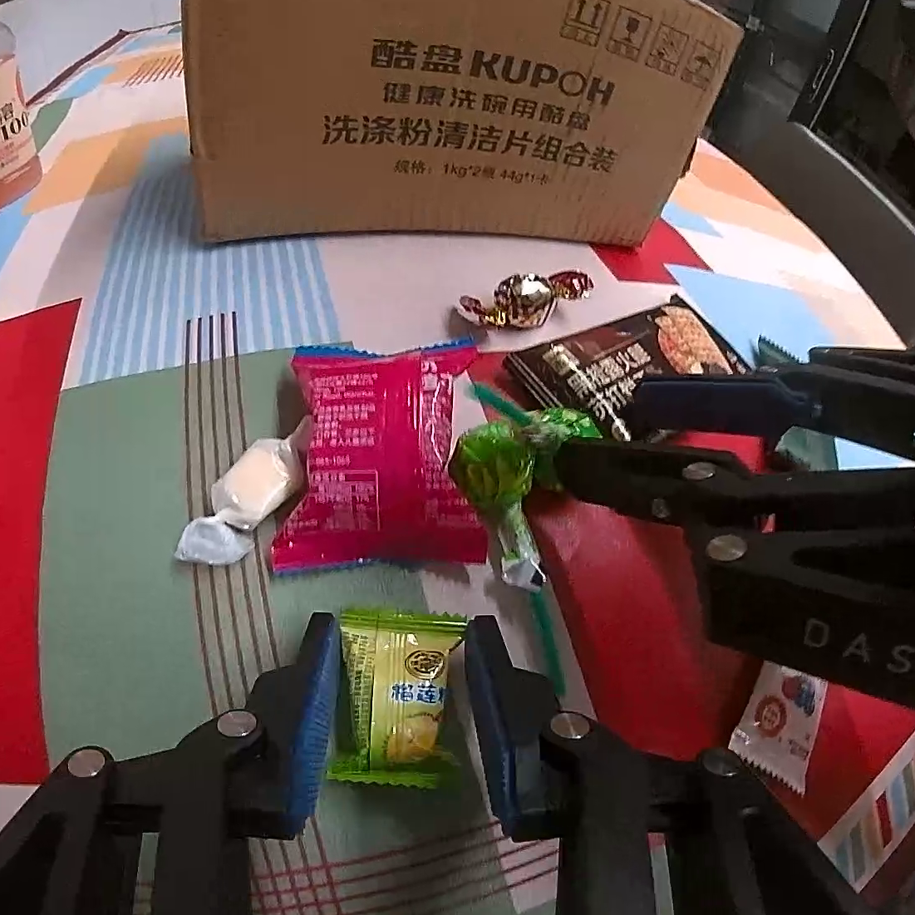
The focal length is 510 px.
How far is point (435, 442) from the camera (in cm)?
12.8
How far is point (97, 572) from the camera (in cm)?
12.6
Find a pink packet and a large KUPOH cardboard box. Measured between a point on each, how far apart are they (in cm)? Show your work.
Pink packet: at (382, 496), depth ≈ 12.5 cm
Large KUPOH cardboard box: at (456, 84), depth ≈ 14.7 cm
Difference across the image ≈ 16.1 cm
Depth difference = 14.7 - 12.5 = 2.2 cm
Distance = √(difference across the image² + depth difference²) = √(16.1² + 2.2²) = 16.2 cm
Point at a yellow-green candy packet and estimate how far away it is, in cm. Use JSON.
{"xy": [396, 654], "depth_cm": 11.7}
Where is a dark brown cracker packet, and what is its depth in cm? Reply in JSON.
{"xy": [590, 372], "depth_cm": 16.5}
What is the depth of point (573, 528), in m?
0.152
